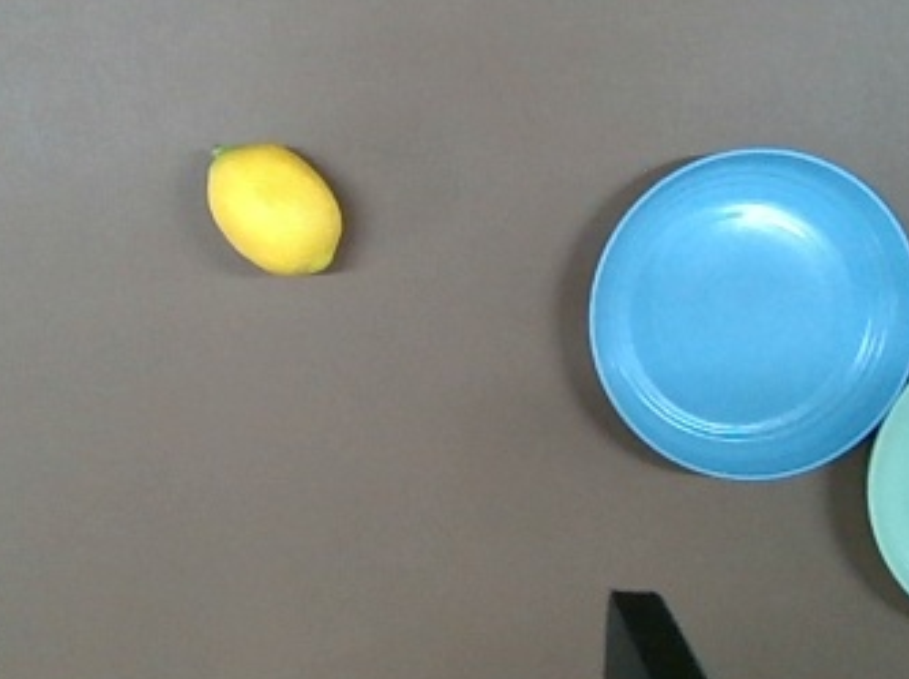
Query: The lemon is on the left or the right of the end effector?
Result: left
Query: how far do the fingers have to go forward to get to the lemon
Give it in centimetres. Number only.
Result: 43.4
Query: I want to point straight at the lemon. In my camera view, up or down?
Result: up
